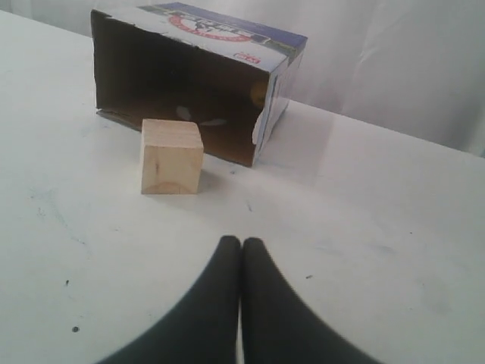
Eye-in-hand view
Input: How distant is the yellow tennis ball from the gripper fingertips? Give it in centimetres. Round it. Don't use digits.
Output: Thirty-three centimetres.
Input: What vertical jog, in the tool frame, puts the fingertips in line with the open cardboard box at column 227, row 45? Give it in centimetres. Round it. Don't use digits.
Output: Up five centimetres.
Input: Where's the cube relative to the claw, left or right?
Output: Left.
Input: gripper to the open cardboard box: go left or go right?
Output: Left.
